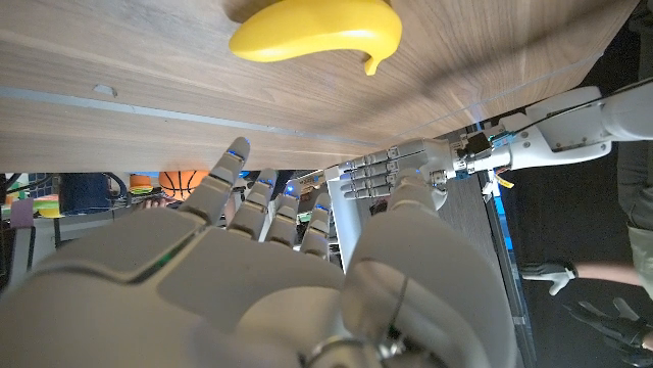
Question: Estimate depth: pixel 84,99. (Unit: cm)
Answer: Looks like 22.9 cm.

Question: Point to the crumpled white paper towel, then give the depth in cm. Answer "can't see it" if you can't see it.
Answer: can't see it

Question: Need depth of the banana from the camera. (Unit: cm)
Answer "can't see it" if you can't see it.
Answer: Approximately 17.3 cm.

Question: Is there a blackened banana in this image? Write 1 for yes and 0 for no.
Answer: 0

